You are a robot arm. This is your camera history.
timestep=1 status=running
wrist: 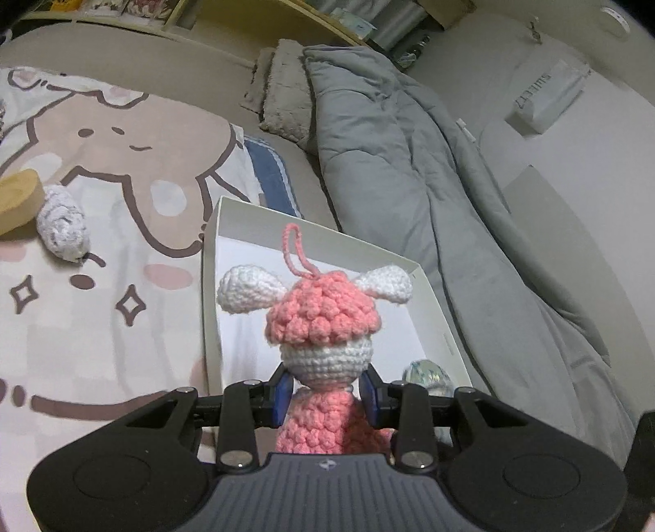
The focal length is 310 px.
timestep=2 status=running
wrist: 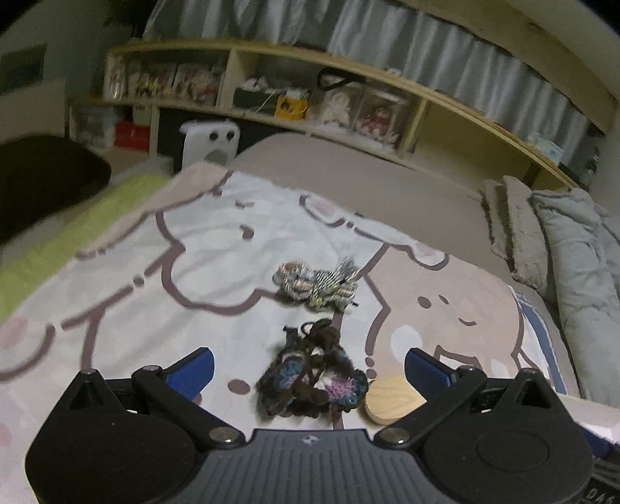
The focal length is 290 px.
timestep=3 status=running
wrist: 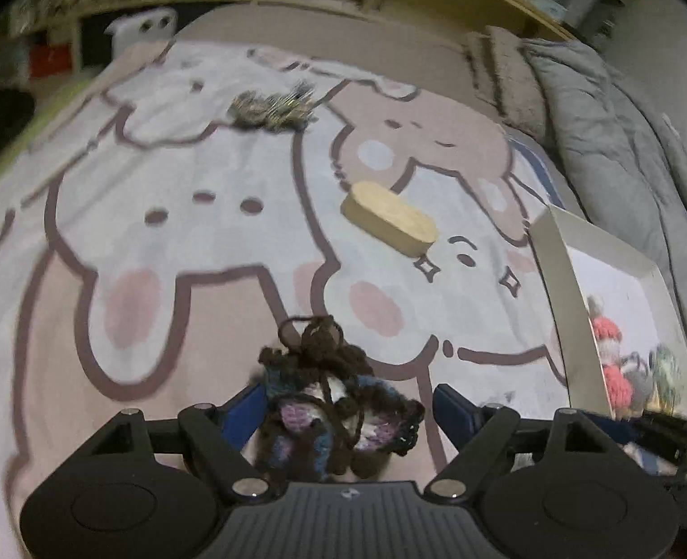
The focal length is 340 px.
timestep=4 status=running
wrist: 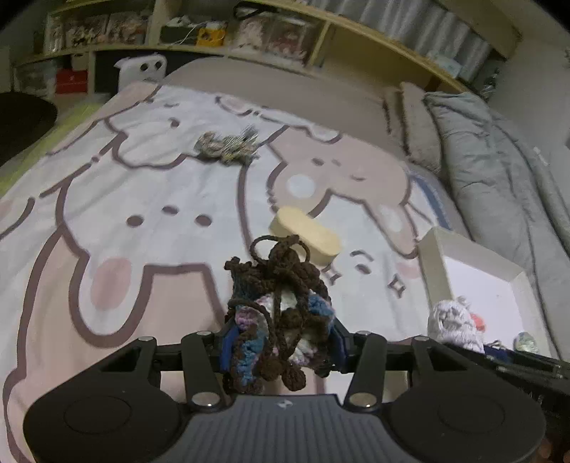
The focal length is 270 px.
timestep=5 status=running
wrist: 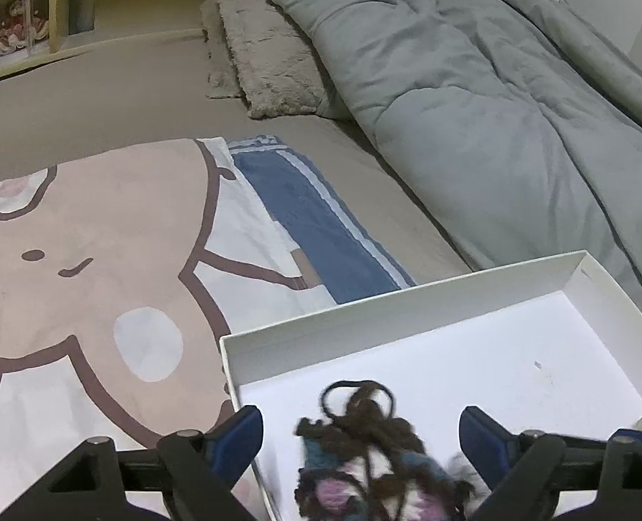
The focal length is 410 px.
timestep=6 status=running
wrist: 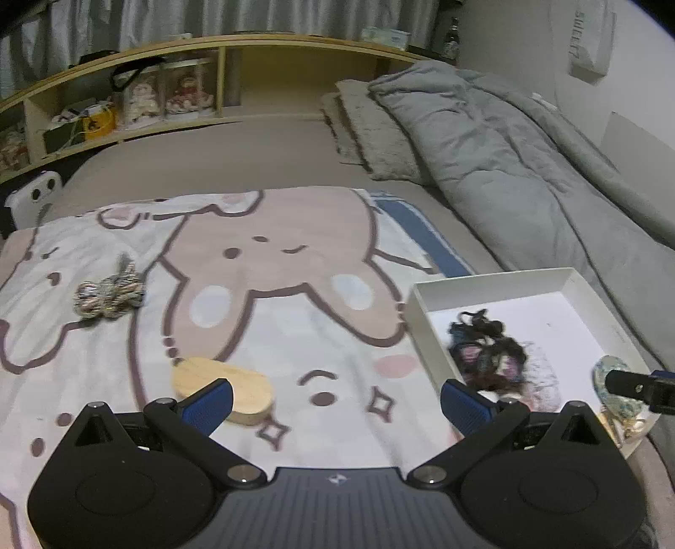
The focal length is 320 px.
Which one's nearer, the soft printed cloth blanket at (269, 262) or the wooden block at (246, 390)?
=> the wooden block
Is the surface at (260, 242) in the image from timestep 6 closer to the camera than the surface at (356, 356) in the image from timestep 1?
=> nope
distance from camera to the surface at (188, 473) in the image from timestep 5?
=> roughly 7.7 cm
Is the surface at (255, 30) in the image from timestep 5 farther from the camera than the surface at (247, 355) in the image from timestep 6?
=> yep
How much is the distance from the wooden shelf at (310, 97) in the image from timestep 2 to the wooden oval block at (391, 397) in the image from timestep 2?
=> roughly 107.3 cm
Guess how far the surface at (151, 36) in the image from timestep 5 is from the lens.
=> roughly 78.1 cm
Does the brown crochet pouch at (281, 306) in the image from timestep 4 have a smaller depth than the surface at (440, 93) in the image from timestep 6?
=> yep
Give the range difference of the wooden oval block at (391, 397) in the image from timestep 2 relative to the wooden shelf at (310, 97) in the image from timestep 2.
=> roughly -69.5 cm
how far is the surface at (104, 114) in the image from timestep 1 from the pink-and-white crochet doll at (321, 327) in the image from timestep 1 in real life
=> roughly 45.3 cm
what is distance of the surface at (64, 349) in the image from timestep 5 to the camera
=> roughly 23.6 cm
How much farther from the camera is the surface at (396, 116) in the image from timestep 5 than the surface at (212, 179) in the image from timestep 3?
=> 18.7 cm
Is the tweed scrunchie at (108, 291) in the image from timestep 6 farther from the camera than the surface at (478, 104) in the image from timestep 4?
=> nope
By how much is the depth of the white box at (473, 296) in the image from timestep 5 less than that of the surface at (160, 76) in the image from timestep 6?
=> 41.7 cm
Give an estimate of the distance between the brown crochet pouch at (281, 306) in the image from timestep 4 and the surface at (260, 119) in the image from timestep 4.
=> roughly 49.6 cm
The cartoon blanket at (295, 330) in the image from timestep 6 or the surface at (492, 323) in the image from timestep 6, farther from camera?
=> the cartoon blanket at (295, 330) in the image from timestep 6
